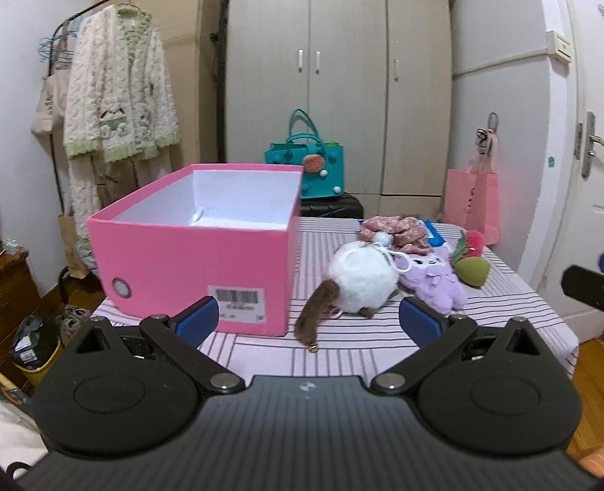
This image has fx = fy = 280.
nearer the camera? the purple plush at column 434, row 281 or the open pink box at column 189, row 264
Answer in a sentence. The nearer one is the open pink box.
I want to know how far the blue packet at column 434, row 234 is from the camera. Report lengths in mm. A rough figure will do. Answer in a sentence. The camera is 423 mm from the blue packet at column 434, row 234.
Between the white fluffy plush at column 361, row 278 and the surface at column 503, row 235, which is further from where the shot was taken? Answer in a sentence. The surface at column 503, row 235 is further away.
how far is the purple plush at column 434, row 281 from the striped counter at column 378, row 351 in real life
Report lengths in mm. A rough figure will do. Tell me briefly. Somewhere around 114 mm.
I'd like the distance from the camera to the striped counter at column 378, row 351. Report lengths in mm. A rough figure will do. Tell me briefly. Looks like 243 mm.
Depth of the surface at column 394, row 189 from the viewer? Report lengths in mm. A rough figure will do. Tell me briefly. 1317 mm.
